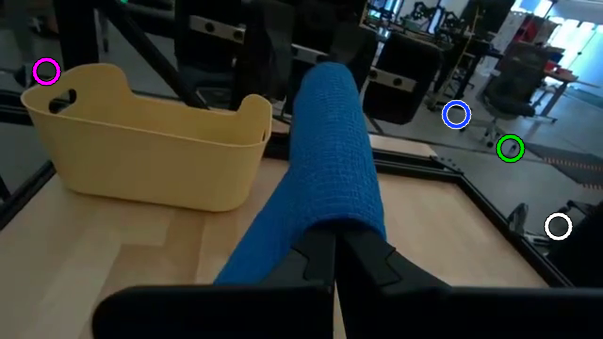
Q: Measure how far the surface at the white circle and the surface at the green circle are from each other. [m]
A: About 1.59 m, straight-line.
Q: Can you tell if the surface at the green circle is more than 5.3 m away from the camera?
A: no
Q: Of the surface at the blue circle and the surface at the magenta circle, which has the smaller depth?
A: Looks like the surface at the magenta circle.
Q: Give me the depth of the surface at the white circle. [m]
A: Roughly 2.35 m from the viewpoint.
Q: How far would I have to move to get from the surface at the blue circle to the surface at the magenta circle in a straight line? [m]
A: About 4.62 m.
